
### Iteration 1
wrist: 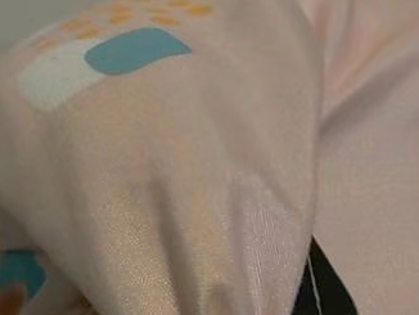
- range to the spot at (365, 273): 109 millimetres
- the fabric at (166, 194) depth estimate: 74 millimetres

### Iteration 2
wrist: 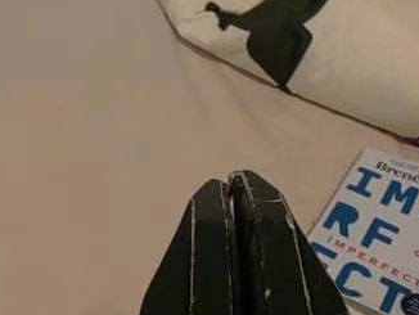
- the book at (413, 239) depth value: 472 millimetres
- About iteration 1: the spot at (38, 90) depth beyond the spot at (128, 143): 24 millimetres
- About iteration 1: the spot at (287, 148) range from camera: 91 millimetres
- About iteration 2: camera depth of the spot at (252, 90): 576 millimetres
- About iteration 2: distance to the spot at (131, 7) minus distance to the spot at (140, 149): 137 millimetres
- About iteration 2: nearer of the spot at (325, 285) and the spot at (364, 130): the spot at (325, 285)
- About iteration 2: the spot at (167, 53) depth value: 587 millimetres
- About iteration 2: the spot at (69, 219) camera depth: 446 millimetres
